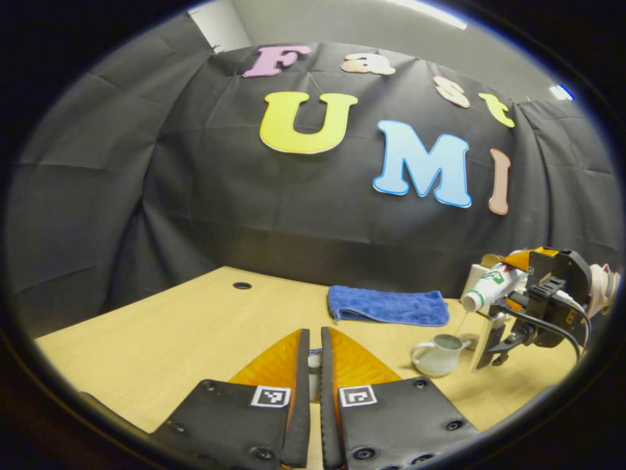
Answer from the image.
- Estimate the camera's range to pixel (196,252).
- Its depth is about 78.0 cm.
- How far away does the folded blue cloth at (390,305) sit from the point where this was shot?
- Its depth is about 53.5 cm.
- Give an estimate of the distance between pixel (384,252) and the table at (187,326).
- About 64.1 cm.
- farther from camera: pixel (414,315) than the table at (187,326)? (yes/no)
- Yes.
- Could you estimate how far the teapot at (439,352) is from the camera?
- The teapot at (439,352) sits about 23.5 cm away.
- So how far away from us is pixel (242,106) in this picture?
- About 68.7 cm from the camera.
